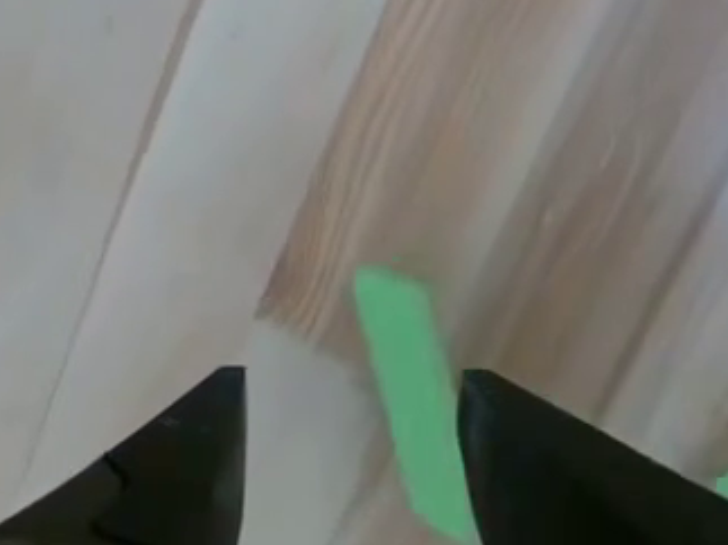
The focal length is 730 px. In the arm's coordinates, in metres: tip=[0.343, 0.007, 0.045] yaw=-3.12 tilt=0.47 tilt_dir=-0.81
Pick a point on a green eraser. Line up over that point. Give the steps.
Green eraser: pixel (411, 374)
Going straight down, the gripper lands at: (413, 353)
Gap right in the image ≈ -0.001 m
Gap up in the image ≈ -0.005 m
Image right, in the arm's axes = (cos(yaw), sin(yaw)) = (cos(-3.12), sin(-3.12)) = (-1.000, -0.022)
Image up, in the arm's axes = (-sin(yaw), cos(yaw)) = (0.022, -1.000)
Move = gap right × image right + gap up × image up = -0.001 × (-1.000, -0.022) + (-0.005) × (0.022, -1.000) = (0.001, 0.005) m
New position = tip + move = (0.343, 0.007) + (0.001, 0.005) = (0.344, 0.012) m
Length of the move = √(0.001² + 0.005²) = 0.005 m
Lined up already (within 0.02 m)? 0.005 < 0.02, so yes
